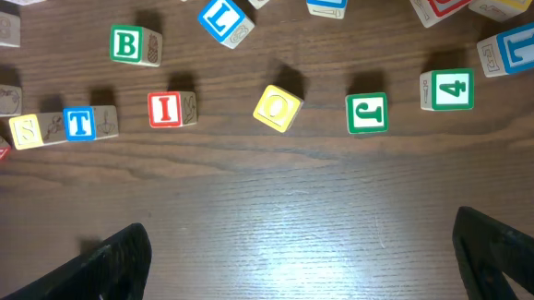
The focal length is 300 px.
If someone who confuses left with right were asked to point at the object on the left here, which would they point at, the yellow-faced cube near (279,104) or the green-faced cube near (447,89)?
the green-faced cube
Measuring each object's horizontal distance from the right edge of the image, which is farther, the yellow-faced cube near (279,104) or the green-faced cube near (447,89)?
the yellow-faced cube
